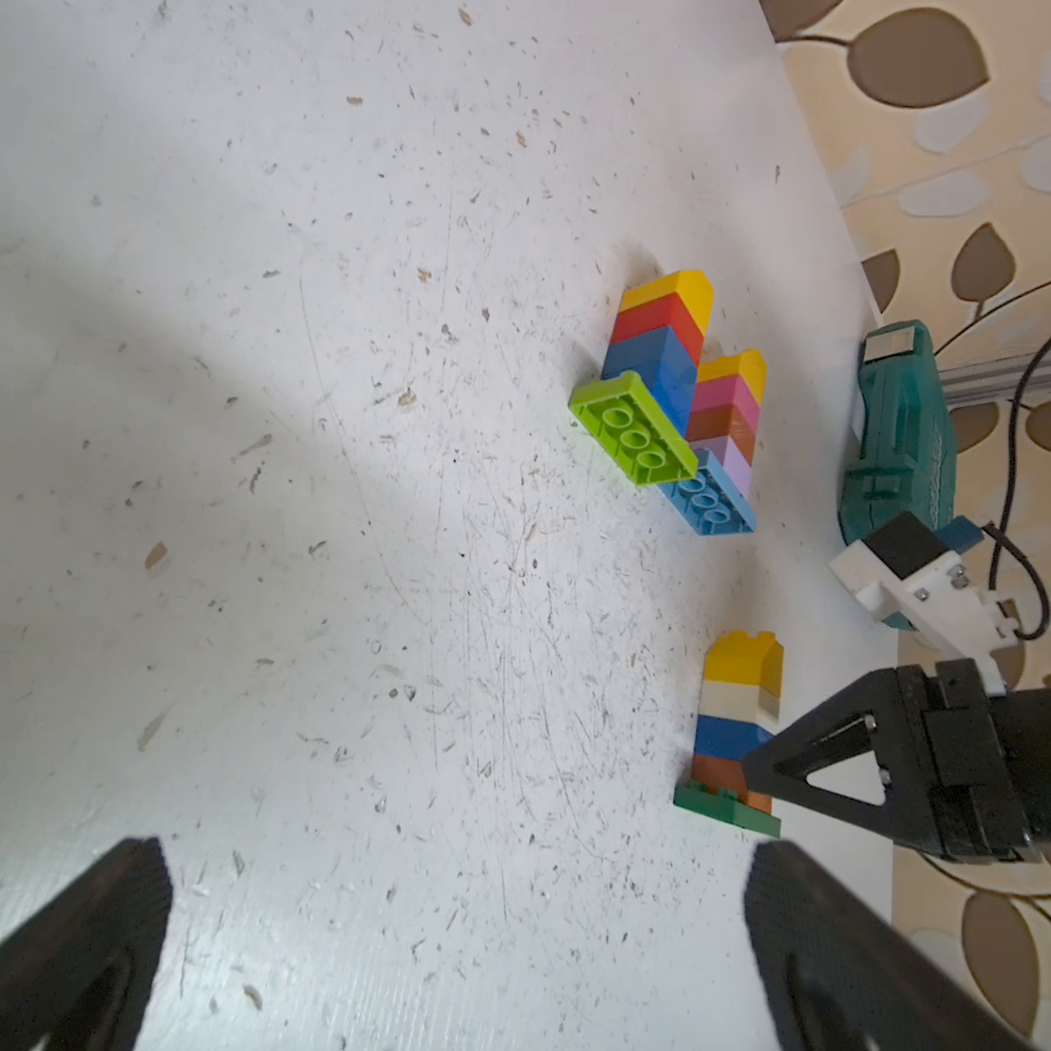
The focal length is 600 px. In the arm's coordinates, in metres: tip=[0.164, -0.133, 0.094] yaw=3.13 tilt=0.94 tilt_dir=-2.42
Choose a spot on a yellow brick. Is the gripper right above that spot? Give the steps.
Yellow brick: at (691, 286)
Spot straight below the gripper: (220, 767)
Offset right in the image ≈ 0.206 m
Offset up in the image ≈ 0.180 m
Image right, in the arm's axes = (cos(yaw), sin(yaw)) = (cos(3.13), sin(3.13)) = (-1.000, 0.012)
Image up, in the arm's axes = (-sin(yaw), cos(yaw)) = (-0.012, -1.000)
Move = offset right * image right + offset up * image up = 0.206 * (-1.000, 0.012) + 0.180 * (-0.012, -1.000) = (-0.208, -0.178) m
New position = tip + move = (0.164, -0.133) + (-0.208, -0.178) = (-0.044, -0.311) m
Length of the move = sqrt((-0.208)^2 + (-0.178)^2) = 0.274 m
Lined up (within 0.02 m)? 0.274 >= 0.02, so no
